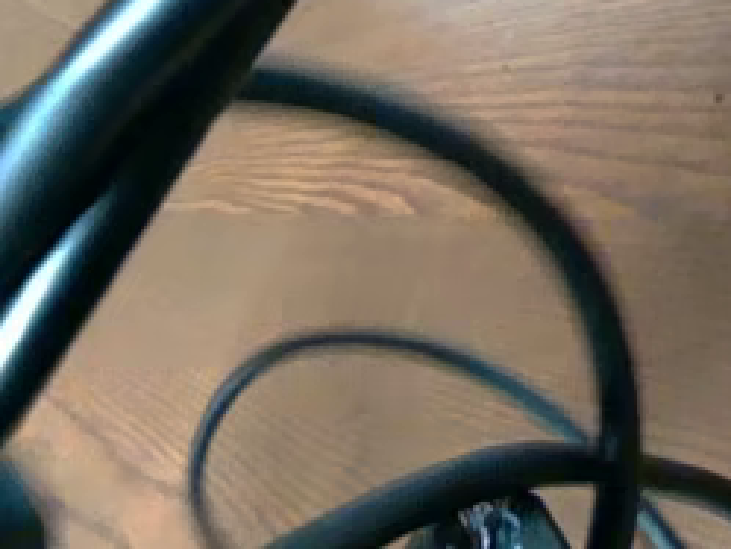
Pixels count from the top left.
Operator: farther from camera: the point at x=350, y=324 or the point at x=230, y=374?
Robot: The point at x=230, y=374
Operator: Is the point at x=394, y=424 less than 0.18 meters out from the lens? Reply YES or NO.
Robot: NO
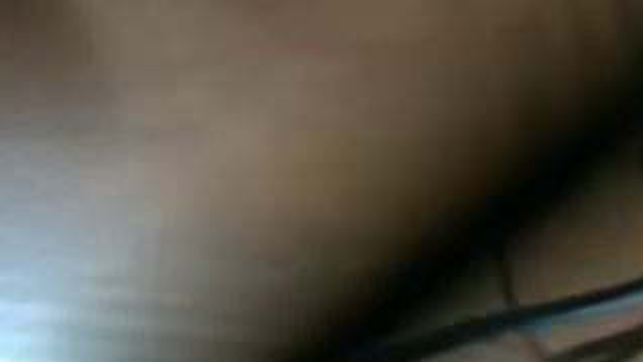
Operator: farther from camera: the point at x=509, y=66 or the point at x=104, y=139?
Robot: The point at x=509, y=66
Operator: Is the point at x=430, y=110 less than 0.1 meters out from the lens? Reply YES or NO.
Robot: NO
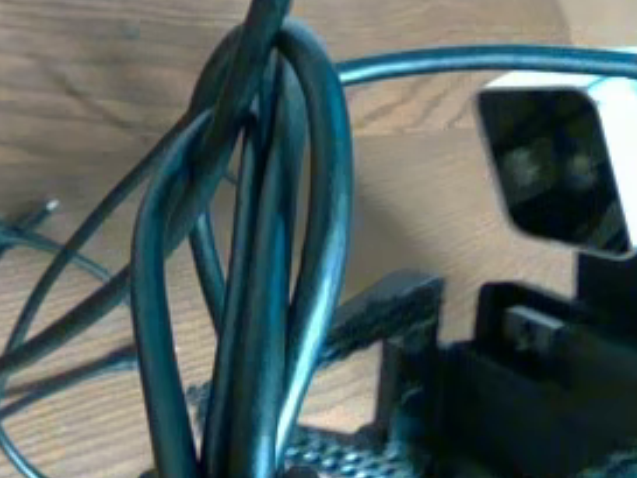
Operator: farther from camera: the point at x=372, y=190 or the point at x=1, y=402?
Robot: The point at x=372, y=190
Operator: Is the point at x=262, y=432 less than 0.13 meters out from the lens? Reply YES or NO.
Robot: YES
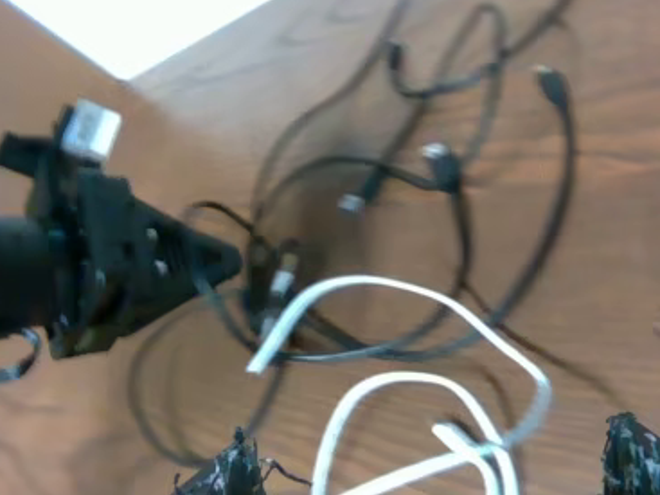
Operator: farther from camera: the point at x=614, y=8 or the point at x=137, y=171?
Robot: The point at x=137, y=171
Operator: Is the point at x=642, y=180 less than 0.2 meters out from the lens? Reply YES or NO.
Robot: NO
